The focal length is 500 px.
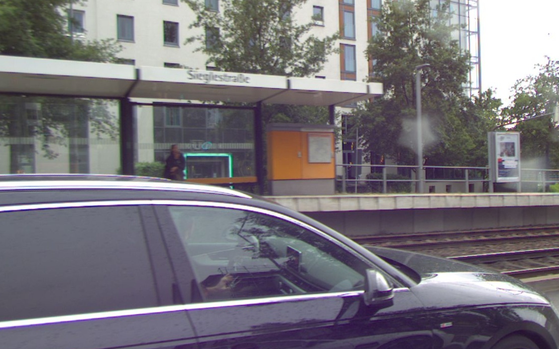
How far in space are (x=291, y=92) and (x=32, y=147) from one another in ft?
21.0

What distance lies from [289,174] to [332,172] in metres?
1.48

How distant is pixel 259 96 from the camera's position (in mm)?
14010

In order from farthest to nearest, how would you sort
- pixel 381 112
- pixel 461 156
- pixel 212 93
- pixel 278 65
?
pixel 461 156, pixel 381 112, pixel 278 65, pixel 212 93

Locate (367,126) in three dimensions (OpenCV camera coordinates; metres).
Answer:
(5.07, -2.64, 27.96)

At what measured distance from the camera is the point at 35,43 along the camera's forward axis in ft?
65.7

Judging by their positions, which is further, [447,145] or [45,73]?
[447,145]

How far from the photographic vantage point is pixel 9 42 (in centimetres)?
2028

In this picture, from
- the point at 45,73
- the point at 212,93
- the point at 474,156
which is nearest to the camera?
the point at 45,73

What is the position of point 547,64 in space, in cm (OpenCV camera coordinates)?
(2026, -798, 3567)

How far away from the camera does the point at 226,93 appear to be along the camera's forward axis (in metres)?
13.6

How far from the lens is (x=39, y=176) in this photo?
40.9ft

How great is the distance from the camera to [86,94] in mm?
12841

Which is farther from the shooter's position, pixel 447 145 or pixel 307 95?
pixel 447 145

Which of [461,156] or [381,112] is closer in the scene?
[381,112]

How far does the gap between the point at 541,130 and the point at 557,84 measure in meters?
3.23

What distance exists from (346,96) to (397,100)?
1647 cm

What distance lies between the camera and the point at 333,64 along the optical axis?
3971 cm

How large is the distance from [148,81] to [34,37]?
10359mm

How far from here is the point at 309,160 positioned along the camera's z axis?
14798 millimetres

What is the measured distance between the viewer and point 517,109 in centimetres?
3473

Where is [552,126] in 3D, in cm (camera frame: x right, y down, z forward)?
(1955, -328, 3373)

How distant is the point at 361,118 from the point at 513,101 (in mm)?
15075
